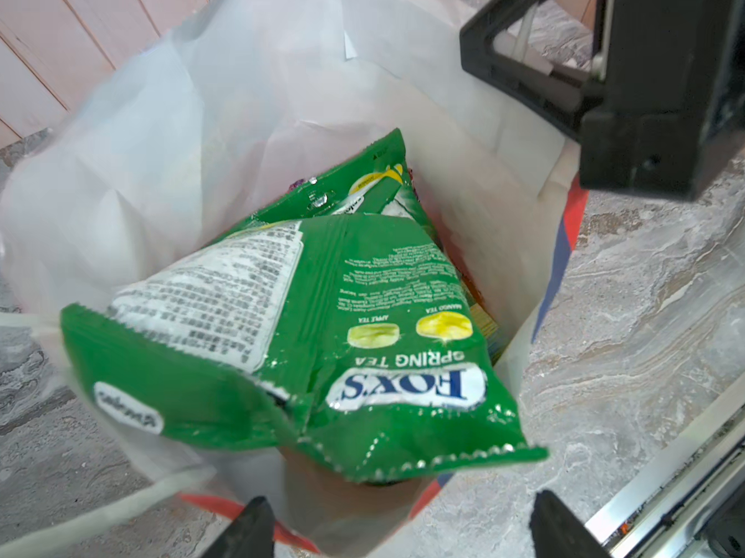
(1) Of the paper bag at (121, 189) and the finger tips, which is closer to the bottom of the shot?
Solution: the finger tips
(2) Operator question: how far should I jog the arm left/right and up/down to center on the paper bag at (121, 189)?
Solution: 12.0 centimeters left / 5.6 centimeters up
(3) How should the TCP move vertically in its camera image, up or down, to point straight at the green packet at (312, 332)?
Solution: up
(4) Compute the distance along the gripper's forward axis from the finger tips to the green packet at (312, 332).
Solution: 4.1 centimeters
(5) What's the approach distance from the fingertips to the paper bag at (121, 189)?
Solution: 10.6 centimeters
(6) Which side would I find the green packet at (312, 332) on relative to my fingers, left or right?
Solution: left
